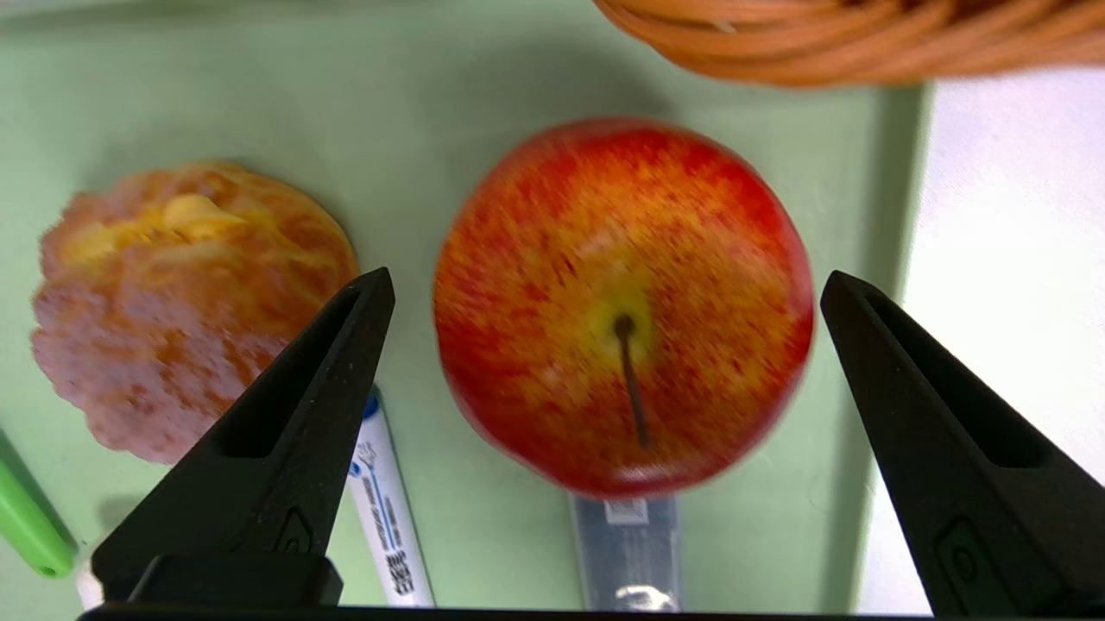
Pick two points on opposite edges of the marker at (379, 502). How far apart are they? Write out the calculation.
True size ≈ 1.6 cm
Edges: (357, 508), (405, 496)
Apparent size = √((405 - 357)² + (508 - 496)²) = 49 px
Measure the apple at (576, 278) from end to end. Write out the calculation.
True size ≈ 6.7 cm
Edges: (460, 212), (787, 398)
Apparent size = √((787 - 460)² + (398 - 212)²) = 376 px
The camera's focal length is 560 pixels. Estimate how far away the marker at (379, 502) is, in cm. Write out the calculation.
Depth = focal length · true size / apparent size = 560 · 1.6 / 49 = 18.3 cm
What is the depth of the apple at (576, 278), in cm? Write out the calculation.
Depth = focal length · true size / apparent size = 560 · 6.7 / 376 = 10.0 cm
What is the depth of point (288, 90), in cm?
15.6
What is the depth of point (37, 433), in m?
0.20
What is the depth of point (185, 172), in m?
0.14
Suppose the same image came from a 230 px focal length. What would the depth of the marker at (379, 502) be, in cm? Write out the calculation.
Depth = focal length · true size / apparent size = 230 · 1.6 / 49 = 7.5 cm
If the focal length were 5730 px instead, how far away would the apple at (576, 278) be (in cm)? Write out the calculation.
Depth = focal length · true size / apparent size = 5730 · 6.7 / 376 = 102.1 cm
